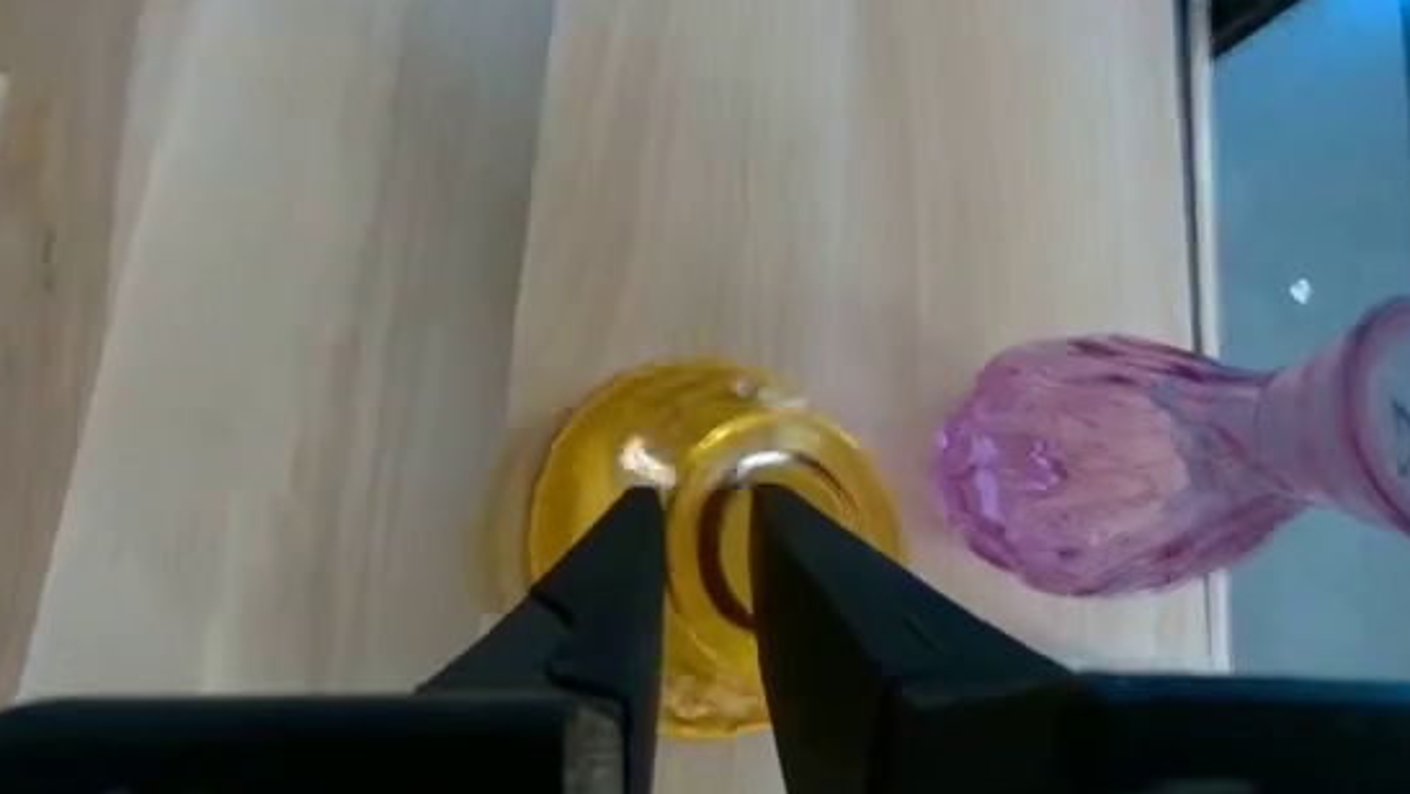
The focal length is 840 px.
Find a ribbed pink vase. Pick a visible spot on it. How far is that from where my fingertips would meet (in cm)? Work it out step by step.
Where the fingertips would meet: at (711, 518), depth ≈ 10.9 cm
Ribbed pink vase: at (1132, 457), depth ≈ 16.1 cm
Forward = object depth - fingertip depth = 16.1 - 10.9 = 5.2 cm
Right of the fingertips ≈ 8.7 cm
Down from the fingertips ≈ -0.3 cm
Straight-line distance = sqrt(forward^2 + right^2 + down^2) = sqrt(5.2^2 + 8.7^2 + (-0.3)^2) = 10.1 cm
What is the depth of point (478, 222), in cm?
26.1
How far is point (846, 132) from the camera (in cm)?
23.7
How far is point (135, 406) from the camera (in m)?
0.234
